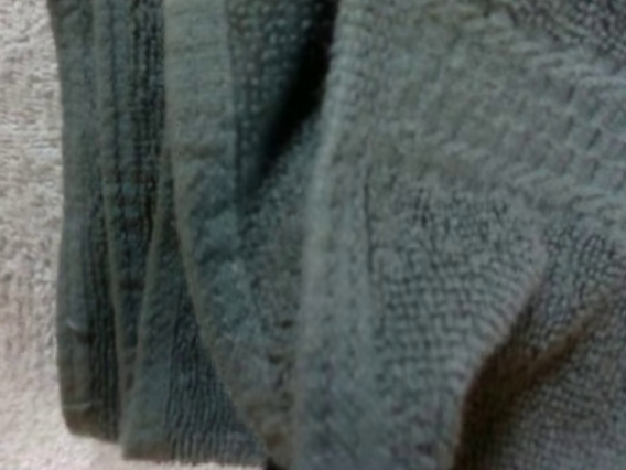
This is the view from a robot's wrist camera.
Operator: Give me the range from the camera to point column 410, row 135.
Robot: 0.129 metres
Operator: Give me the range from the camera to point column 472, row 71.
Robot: 0.131 metres
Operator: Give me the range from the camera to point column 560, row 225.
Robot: 0.138 metres
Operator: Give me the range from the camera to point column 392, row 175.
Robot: 0.126 metres
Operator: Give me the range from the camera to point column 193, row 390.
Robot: 0.141 metres
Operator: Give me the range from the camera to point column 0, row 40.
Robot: 0.164 metres
